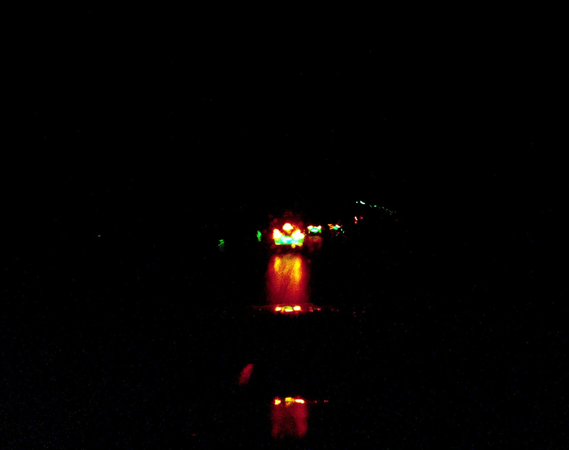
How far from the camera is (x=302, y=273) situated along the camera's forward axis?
6.69m

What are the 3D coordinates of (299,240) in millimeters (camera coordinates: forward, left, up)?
(12095, -633, -913)

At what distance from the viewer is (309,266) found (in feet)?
25.4

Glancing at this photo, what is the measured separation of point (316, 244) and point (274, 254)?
5.07 meters

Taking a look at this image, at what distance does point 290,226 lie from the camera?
1228 centimetres

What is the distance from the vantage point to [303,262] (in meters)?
8.52

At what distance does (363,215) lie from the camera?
19.4m

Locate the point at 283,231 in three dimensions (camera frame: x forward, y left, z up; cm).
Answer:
(1197, 30, -42)

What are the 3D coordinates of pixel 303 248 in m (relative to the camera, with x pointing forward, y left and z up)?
(12.56, -0.85, -1.43)

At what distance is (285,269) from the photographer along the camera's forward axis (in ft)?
23.7

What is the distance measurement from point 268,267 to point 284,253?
3954mm

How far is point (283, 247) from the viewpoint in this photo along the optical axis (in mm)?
11900

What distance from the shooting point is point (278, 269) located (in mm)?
7131

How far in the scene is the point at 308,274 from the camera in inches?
249
